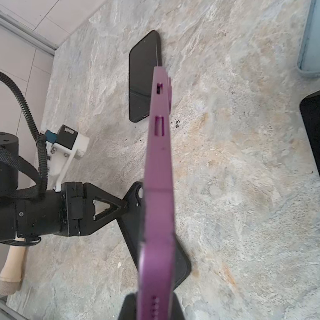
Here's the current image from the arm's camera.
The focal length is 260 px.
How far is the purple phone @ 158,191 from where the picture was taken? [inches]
2.7 inches
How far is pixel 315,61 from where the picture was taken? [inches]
10.9 inches
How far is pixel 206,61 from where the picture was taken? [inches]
14.8 inches
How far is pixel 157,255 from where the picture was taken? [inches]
2.4 inches
